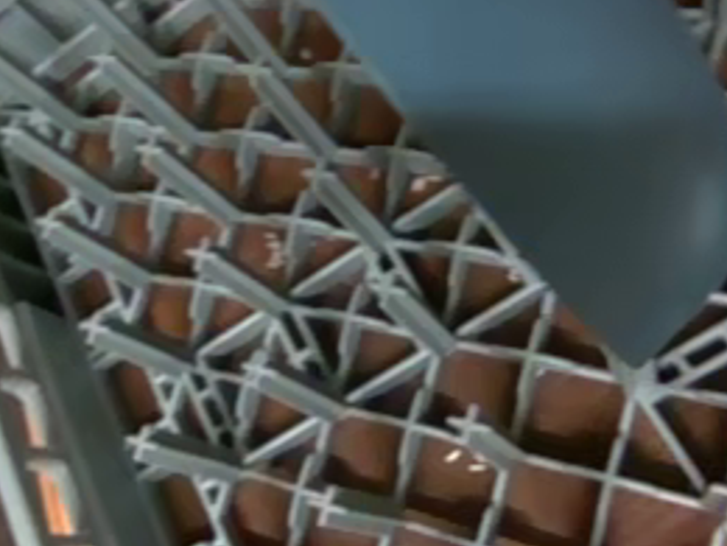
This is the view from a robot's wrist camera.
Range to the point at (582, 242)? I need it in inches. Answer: The point at (582, 242) sits about 7.2 inches away.
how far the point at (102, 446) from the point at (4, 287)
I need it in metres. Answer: Looks like 0.087 metres.
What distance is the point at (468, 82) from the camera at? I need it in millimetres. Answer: Close to 166 millimetres.
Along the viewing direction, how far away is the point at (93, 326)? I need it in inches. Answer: I'd estimate 16.9 inches.
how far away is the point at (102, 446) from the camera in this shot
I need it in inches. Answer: The point at (102, 446) sits about 15.5 inches away.
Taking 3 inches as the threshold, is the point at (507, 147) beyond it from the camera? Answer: yes
